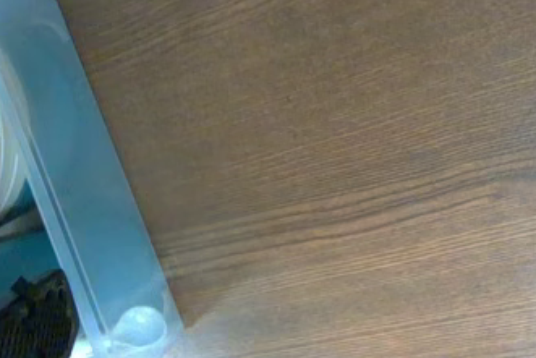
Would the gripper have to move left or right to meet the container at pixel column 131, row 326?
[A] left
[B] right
[A] left
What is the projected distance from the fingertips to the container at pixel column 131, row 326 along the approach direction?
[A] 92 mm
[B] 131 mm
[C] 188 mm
[C] 188 mm
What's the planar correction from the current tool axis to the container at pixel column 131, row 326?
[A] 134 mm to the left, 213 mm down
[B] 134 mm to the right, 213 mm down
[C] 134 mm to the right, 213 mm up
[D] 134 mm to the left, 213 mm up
[A] 134 mm to the left, 213 mm down
